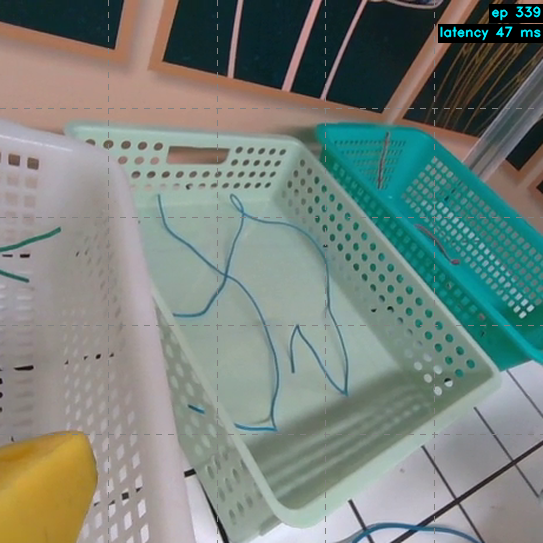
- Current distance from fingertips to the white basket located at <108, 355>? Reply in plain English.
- 0.190 m from the fingertips.
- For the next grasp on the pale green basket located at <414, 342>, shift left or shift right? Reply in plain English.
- The pale green basket located at <414, 342>? right.
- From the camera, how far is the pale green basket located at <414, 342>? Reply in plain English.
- Somewhere near 0.452 m.
